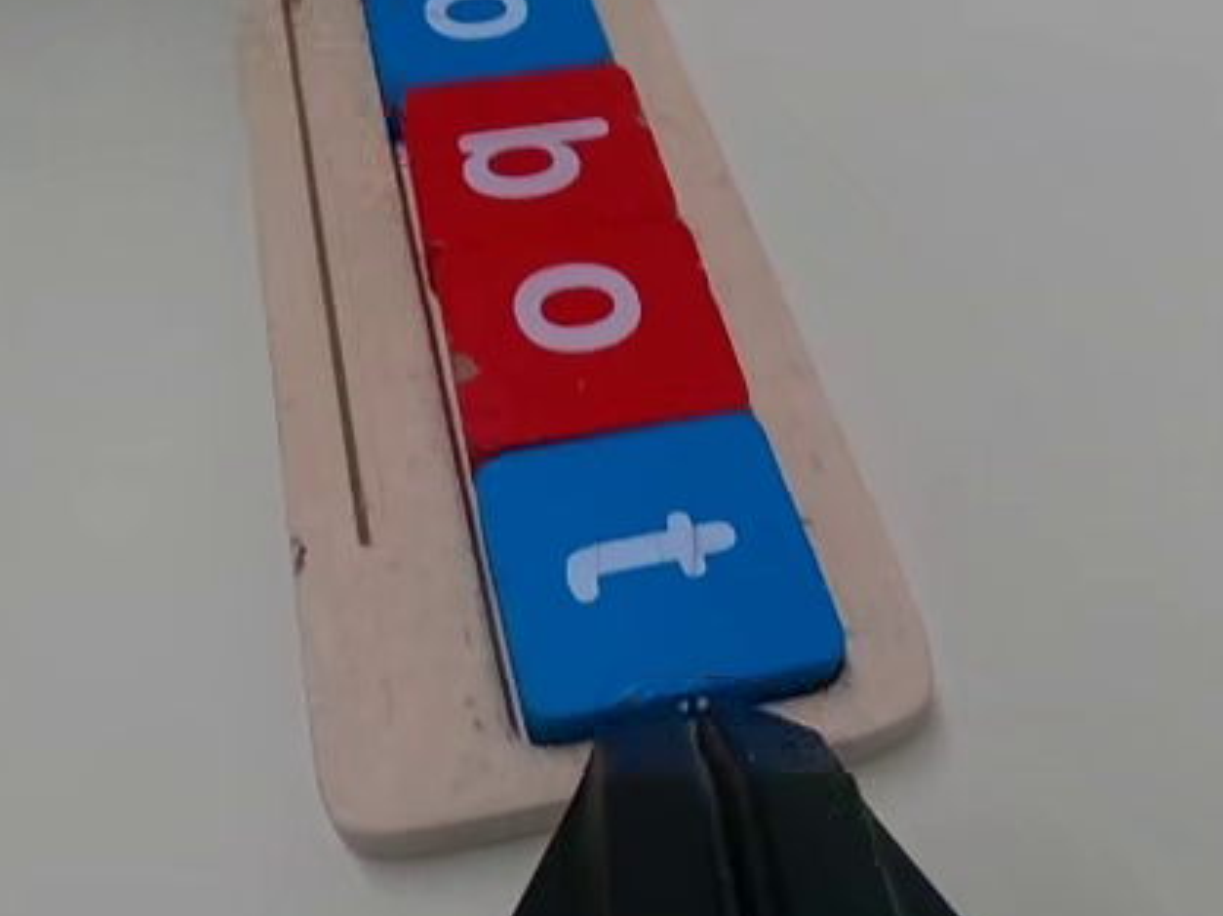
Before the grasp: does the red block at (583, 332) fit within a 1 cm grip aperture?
No
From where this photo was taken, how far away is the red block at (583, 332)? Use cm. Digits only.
13.7
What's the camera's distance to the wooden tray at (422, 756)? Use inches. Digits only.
4.7
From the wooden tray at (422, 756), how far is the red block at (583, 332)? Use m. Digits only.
0.054
